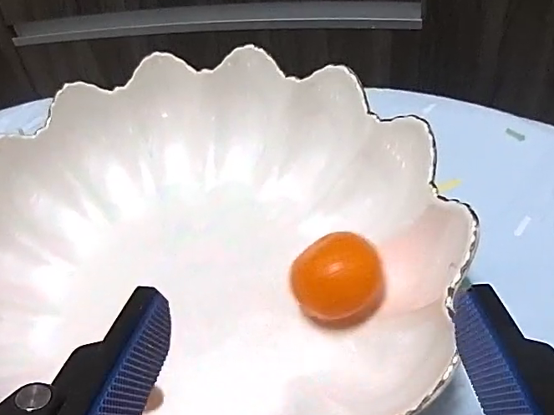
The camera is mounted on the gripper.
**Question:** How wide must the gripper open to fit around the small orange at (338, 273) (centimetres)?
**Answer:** 4.3 centimetres

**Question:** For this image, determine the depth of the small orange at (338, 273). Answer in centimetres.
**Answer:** 22.8 centimetres

